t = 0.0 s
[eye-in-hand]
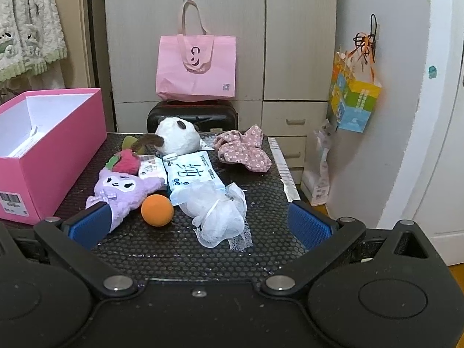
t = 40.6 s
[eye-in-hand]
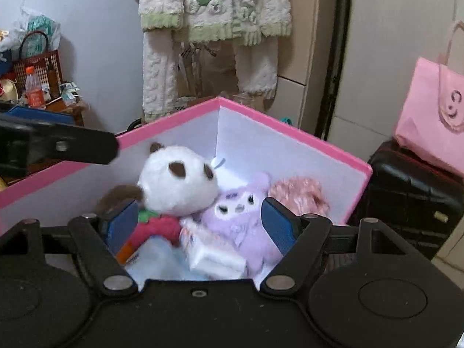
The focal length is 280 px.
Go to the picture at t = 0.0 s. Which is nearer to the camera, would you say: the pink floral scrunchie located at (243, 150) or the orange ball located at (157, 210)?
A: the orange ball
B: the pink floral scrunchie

A: the orange ball

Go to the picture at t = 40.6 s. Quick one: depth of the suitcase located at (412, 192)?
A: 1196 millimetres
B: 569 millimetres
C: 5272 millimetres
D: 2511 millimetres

B: 569 millimetres

